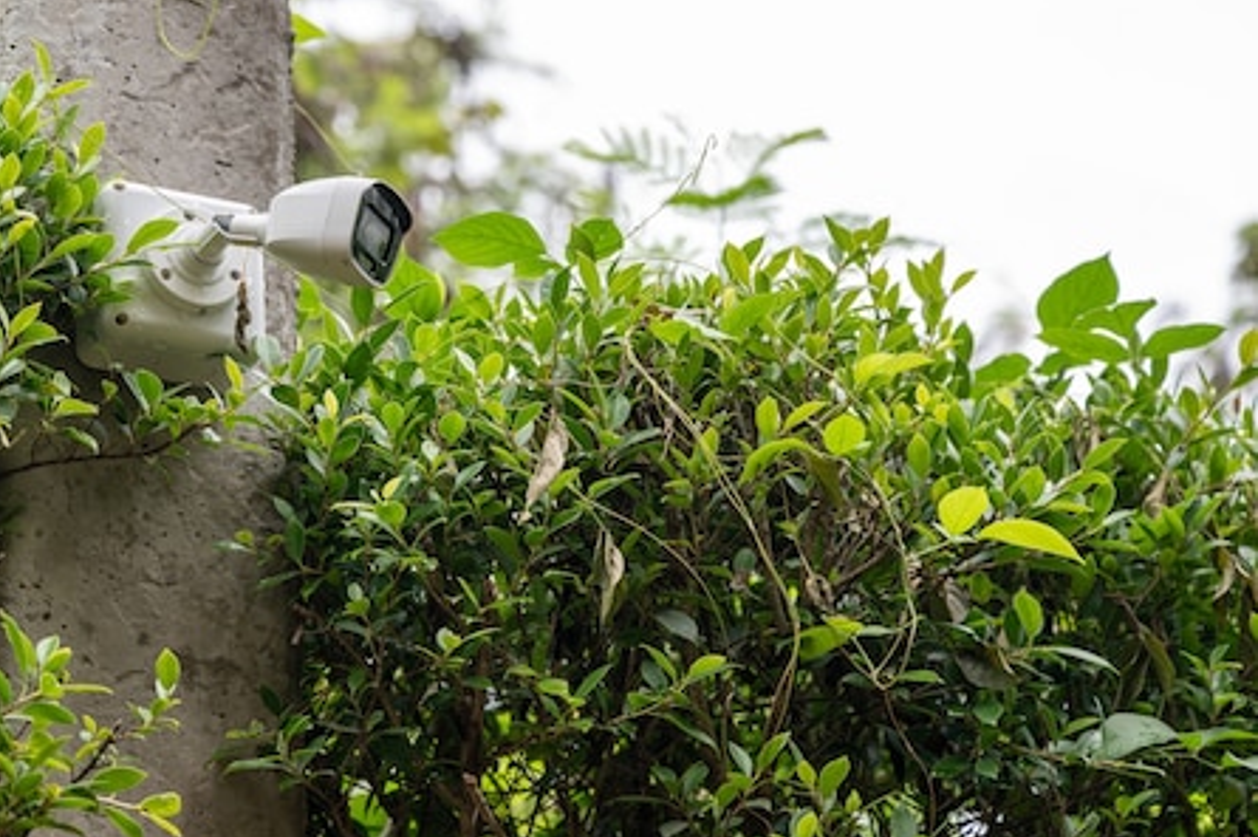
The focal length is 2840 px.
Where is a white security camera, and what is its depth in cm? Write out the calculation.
Pixel: (227, 267)
Opposite edges: (80, 340), (402, 202)
Span in pixels = √((402 − 80)² + (340 − 202)²) = 350 px
Actual span ≈ 21.3 cm
Distance from the camera = focal length × actual span / span in pixels = 2840 × 21.3 / 350 = 172.8 cm
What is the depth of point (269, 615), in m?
1.81
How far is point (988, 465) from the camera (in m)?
1.80
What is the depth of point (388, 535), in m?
1.71
